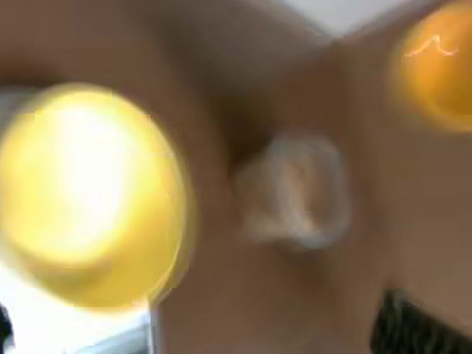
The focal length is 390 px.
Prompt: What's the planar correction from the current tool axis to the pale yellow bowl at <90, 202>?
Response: Left 6.7 cm and down 5.8 cm.

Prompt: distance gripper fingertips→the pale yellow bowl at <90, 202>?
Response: Approximately 17.9 cm.

